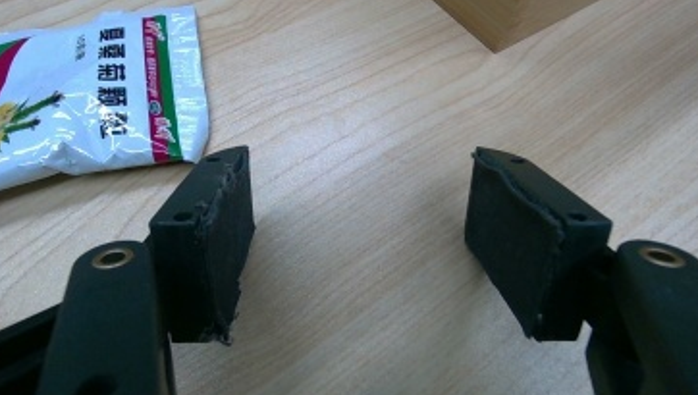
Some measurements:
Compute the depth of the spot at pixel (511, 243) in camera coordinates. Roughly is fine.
8 centimeters
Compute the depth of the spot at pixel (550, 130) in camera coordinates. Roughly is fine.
13 centimeters
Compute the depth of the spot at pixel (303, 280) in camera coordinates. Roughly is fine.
10 centimeters
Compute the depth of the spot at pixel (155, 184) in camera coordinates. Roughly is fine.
11 centimeters
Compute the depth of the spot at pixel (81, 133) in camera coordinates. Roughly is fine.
10 centimeters
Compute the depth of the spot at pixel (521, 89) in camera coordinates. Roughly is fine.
13 centimeters
